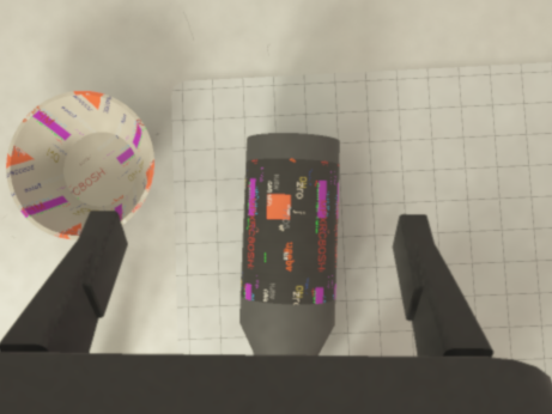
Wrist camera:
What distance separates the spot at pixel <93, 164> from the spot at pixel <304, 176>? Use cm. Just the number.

15.4

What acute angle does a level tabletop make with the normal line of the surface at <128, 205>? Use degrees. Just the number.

32

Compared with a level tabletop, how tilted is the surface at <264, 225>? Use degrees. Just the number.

30

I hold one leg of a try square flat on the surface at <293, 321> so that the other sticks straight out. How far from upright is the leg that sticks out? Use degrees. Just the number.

9

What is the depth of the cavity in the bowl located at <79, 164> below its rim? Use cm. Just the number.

3.0

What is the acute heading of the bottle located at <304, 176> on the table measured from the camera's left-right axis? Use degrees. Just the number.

88

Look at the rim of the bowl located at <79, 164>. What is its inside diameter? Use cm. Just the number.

8.8

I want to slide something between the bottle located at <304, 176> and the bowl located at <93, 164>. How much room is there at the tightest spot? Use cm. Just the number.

5.6

